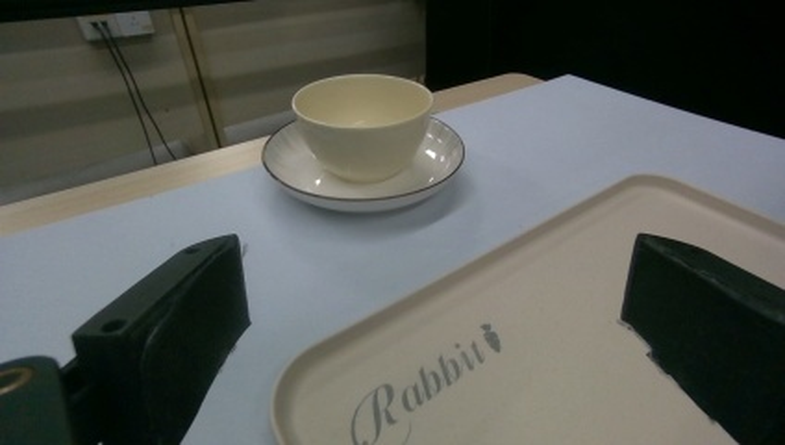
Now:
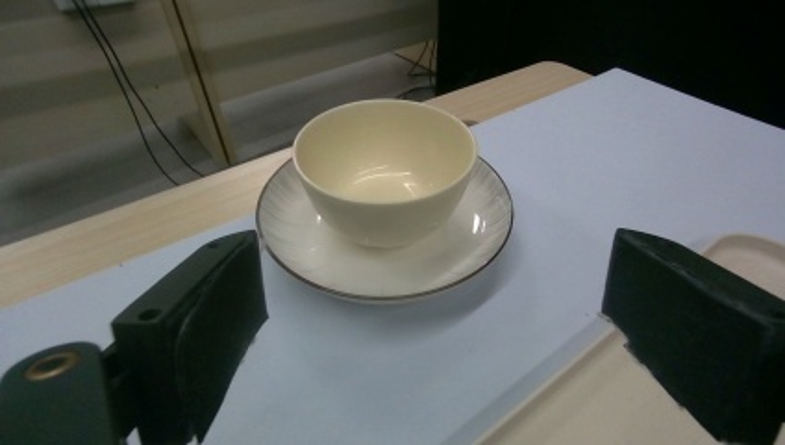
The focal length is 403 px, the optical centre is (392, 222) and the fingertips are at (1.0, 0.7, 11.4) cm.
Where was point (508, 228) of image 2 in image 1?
[459, 161]
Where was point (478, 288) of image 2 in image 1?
[437, 209]
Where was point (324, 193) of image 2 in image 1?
[315, 123]
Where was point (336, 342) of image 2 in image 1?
[322, 239]
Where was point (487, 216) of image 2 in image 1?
[443, 152]
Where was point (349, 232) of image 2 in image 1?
[335, 161]
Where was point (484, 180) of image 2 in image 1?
[441, 133]
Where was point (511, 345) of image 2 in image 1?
[460, 243]
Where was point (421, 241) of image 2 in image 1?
[392, 178]
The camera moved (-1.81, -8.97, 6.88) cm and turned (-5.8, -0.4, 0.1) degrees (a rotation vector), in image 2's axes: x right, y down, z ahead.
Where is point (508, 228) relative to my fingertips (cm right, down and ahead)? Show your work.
Match in image 1: (459, 161)
Lens distortion: small
Without the rotation = (459, 161) rotated by (5.8, 0.4, -0.1) degrees = (463, 118)
Parallax in y = 118 − 228 = -110 px
Pixels from centre = 118 − 222 = -104 px
Depth = (focal length × move down − pixels from centre × move ahead) / parallax = (403 × (-8.97) − (-104) × 6.88) / (-110) = (-3614.91 − (-715.52)) / (-110) = -2899.39 / (-110) = 26.4 cm
Right of the camera = (x − centre x) × depth / focal length = (508 − 392) × 26.4 / 403 = 7.6 cm
Down from the camera = (y − centre y) × depth / focal length = (228 − 222) × 26.4 / 403 = 0.4 cm
From the fingertips = (right, down, depth) − fingertips = (7.6, 0.4, 26.4) − (1.0, 0.7, 11.4) = (6.6, -0.3, 15.0) cm
Would the fingertips close on that exact spot? no
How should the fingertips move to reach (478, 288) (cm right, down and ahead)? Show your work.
Match in image 1: (437, 209)
Lens distortion: small
Without the rotation = (437, 209) rotated by (5.8, 0.4, -0.1) degrees = (440, 168)
Parallax in y = 168 − 288 = -120 px
Pixels from centre = 168 − 222 = -54 px
Depth = (focal length × move down − pixels from centre × move ahead) / parallax = (403 × (-8.97) − (-54) × 6.88) / (-120) = (-3614.91 − (-371.52)) / (-120) = -3243.39 / (-120) = 27.0 cm
Right of the camera = (x − centre x) × depth / focal length = (478 − 392) × 27.0 / 403 = 5.8 cm
Down from the camera = (y − centre y) × depth / focal length = (288 − 222) × 27.0 / 403 = 4.4 cm
From the fingertips = (right, down, depth) − fingertips = (5.8, 4.4, 27.0) − (1.0, 0.7, 11.4) = (4.8, 3.7, 15.6) cm
Would the fingertips close on that exact spot? no
